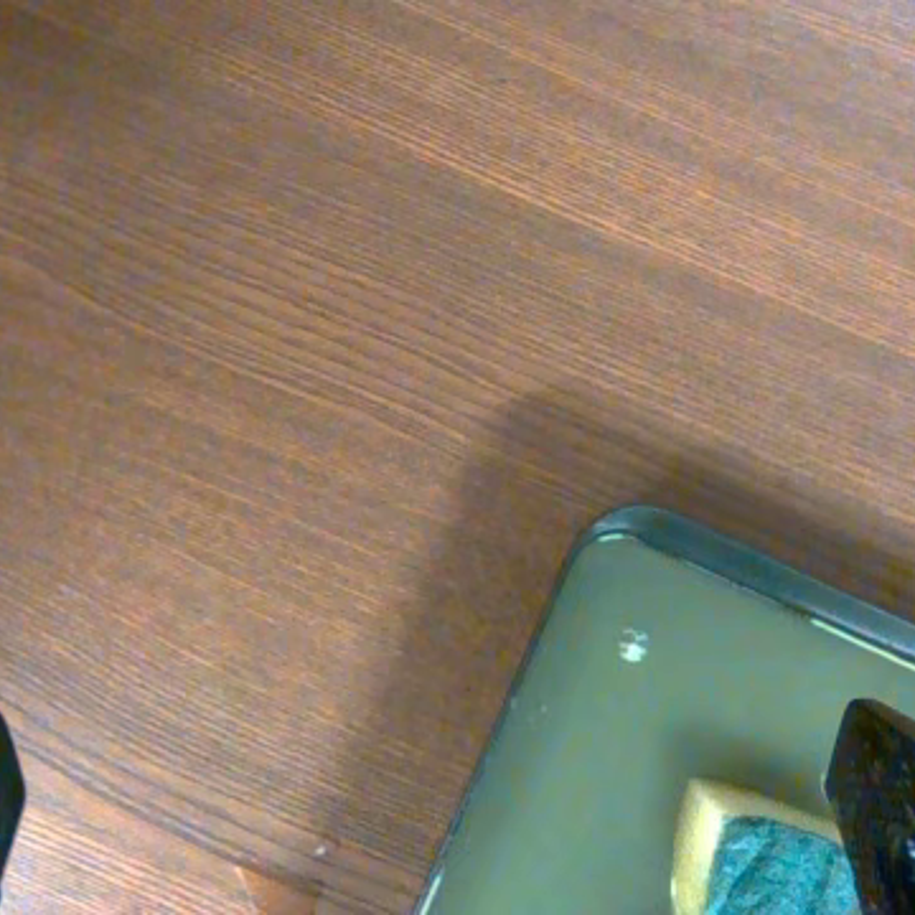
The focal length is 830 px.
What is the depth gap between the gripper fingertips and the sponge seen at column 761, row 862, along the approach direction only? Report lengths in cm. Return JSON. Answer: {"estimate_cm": 10.6}
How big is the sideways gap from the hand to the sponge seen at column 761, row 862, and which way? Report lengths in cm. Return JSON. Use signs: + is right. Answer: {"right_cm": 10.5}
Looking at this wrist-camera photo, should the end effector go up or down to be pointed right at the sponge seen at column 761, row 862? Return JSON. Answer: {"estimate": "down"}
